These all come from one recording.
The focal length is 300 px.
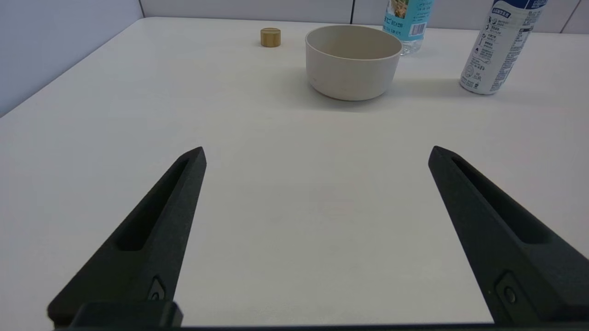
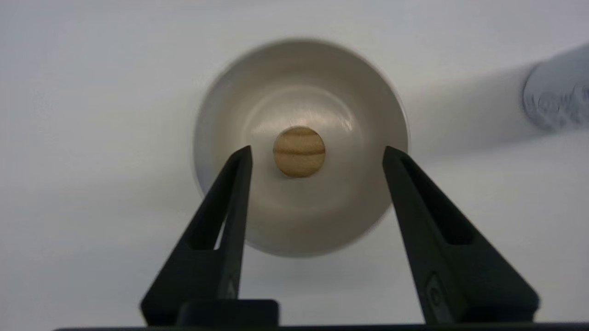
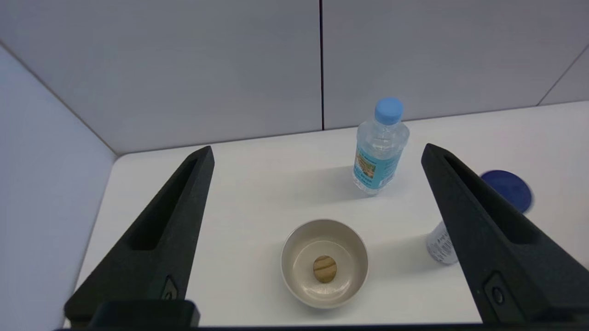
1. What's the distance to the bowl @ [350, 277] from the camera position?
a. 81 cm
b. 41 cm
b. 41 cm
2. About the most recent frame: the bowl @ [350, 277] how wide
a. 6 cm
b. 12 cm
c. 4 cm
b. 12 cm
